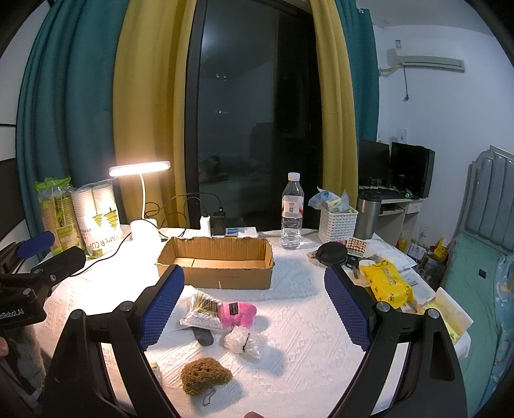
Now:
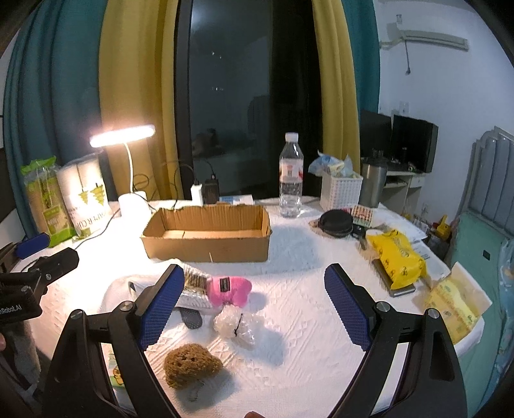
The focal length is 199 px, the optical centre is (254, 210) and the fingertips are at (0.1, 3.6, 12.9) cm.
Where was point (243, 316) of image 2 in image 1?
[250, 335]
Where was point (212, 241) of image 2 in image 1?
[222, 270]
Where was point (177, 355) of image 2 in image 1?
[194, 367]
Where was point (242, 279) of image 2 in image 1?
[248, 304]
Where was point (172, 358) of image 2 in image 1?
[189, 369]
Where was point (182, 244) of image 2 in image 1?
[194, 273]
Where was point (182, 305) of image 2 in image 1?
[197, 325]
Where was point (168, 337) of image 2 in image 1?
[183, 352]
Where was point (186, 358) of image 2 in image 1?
[201, 369]
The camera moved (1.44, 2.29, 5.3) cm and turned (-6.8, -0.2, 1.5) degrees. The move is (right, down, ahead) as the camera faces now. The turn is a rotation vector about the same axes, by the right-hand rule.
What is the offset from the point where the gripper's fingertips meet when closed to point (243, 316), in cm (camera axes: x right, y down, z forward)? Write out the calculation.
In image 1: (250, 335)
Lens distortion: too large to triangulate
Depth by eye ≈ 23.9 cm
Right of the camera ≈ -1.5 cm
Down from the camera ≈ 14.3 cm
From the fingertips = (right, down, depth) - fingertips = (-1.5, 14.3, 23.9) - (0.1, 3.6, 12.9) = (-1.6, 10.7, 11.0) cm
Is that point where the fingertips would close? no
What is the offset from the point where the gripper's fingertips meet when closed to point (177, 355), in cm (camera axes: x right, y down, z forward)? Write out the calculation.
In image 1: (194, 367)
Lens distortion: too large to triangulate
Depth by eye ≈ 18.1 cm
Right of the camera ≈ -9.3 cm
Down from the camera ≈ 17.7 cm
From the fingertips = (right, down, depth) - fingertips = (-9.3, 17.7, 18.1) - (0.1, 3.6, 12.9) = (-9.4, 14.1, 5.2) cm
Is that point where the fingertips would close? no
